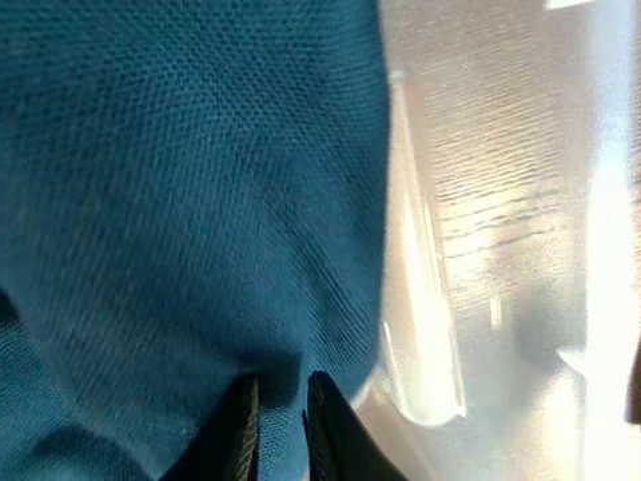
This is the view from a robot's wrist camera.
Question: Camera distance of the spot at [303, 175] in inches?
Answer: 5.8

Question: Say the depth of the spot at [636, 286]. (in inches)
Answer: 9.8

Question: camera-to-spot at [415, 392] minus camera-to-spot at [636, 22] in inches?
Answer: 1.8

Question: How far does the spot at [221, 229] lie from the point of view of this shot in inches?
Answer: 5.3

Question: So how far away from us is the spot at [540, 250] in this picture in inches?
Answer: 9.0

Question: What's the 3D distance the spot at [636, 286] to the spot at [397, 55] in inches?
Answer: 7.4

Question: Please tell me the depth of the spot at [397, 55] as seen from the camera. (in inches)
Answer: 7.1

Question: how far apart the spot at [636, 22] and the spot at [415, 392]
(in inches)
Answer: 8.0

